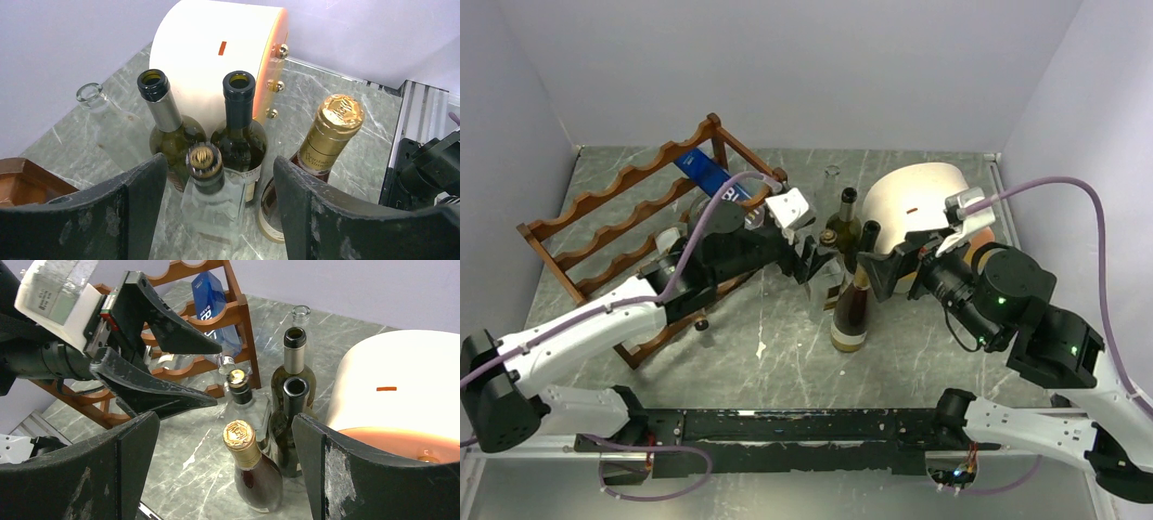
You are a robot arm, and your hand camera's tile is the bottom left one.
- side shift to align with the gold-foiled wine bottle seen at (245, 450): 1.6 cm to the right.
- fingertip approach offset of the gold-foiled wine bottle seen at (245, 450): 1.2 cm.
